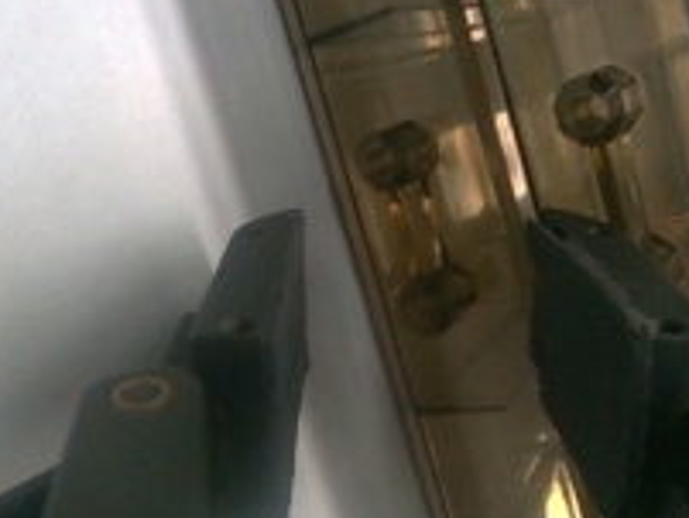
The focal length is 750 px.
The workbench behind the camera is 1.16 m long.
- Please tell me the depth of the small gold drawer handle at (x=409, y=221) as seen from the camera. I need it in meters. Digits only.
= 0.125
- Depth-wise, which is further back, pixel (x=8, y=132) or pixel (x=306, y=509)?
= pixel (x=306, y=509)
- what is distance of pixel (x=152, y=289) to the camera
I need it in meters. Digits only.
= 0.104
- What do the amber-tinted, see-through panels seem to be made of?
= Clear plastic or glass
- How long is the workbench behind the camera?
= The workbench is 1.16 m long.
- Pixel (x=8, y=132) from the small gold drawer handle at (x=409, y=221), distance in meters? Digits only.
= 0.063
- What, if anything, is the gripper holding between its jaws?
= The gripper isn't holding anything.
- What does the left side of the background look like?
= A plain, pale whitish-grey surface
